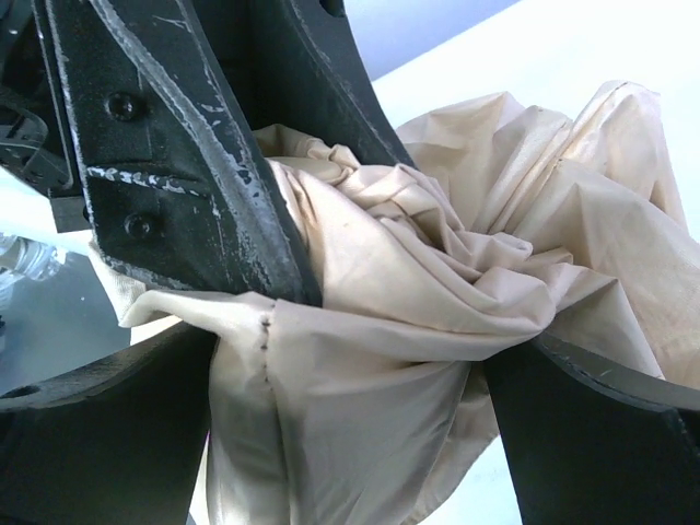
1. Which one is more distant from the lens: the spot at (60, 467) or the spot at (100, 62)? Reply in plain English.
Farther: the spot at (100, 62)
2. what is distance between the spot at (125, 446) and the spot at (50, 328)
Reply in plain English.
I get 26.4 inches.
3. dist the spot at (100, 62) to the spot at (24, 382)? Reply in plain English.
They're about 26.4 inches apart.
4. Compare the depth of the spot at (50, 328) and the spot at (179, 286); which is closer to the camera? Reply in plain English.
The spot at (179, 286) sits closer.
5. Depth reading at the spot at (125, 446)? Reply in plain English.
The spot at (125, 446) sits about 3.3 inches away.
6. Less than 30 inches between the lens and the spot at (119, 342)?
yes
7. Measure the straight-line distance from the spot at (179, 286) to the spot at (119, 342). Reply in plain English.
Close to 21.2 inches.
